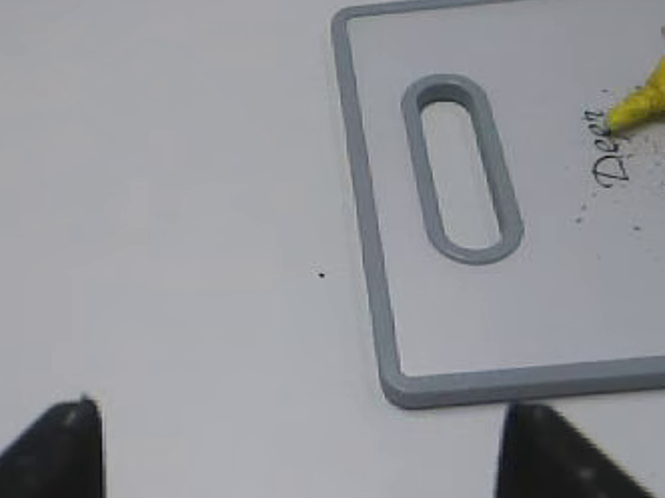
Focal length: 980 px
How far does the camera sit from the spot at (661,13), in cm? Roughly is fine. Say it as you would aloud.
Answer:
fifty centimetres
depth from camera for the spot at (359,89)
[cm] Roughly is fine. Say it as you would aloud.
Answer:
forty-seven centimetres
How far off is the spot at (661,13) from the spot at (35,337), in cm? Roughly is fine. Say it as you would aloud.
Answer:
thirty-four centimetres
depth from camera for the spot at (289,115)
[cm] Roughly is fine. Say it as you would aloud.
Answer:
forty-seven centimetres
